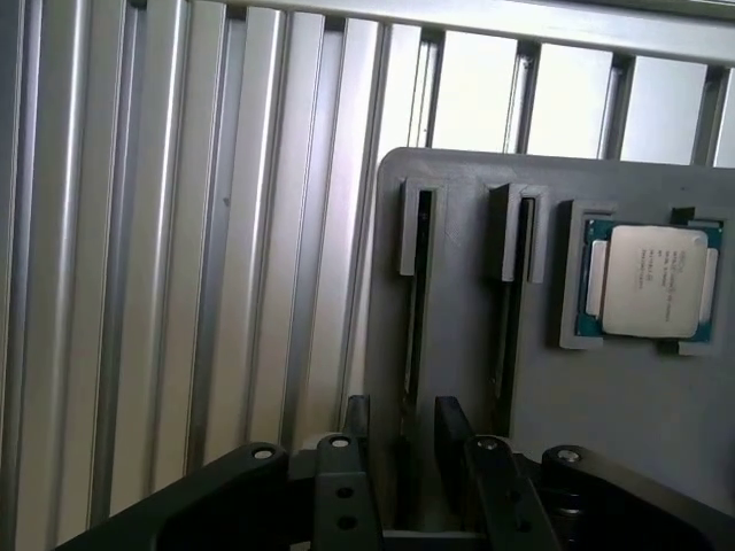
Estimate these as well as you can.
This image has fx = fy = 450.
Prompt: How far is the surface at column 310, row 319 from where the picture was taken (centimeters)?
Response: 19.4

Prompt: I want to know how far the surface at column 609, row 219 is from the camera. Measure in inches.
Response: 6.8

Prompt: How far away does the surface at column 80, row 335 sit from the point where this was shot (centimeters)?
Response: 19.3

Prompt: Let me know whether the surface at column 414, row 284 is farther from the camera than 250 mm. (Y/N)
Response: N.

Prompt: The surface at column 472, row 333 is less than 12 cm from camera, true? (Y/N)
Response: N.

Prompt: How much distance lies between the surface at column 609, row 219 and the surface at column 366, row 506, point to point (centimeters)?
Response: 14.6

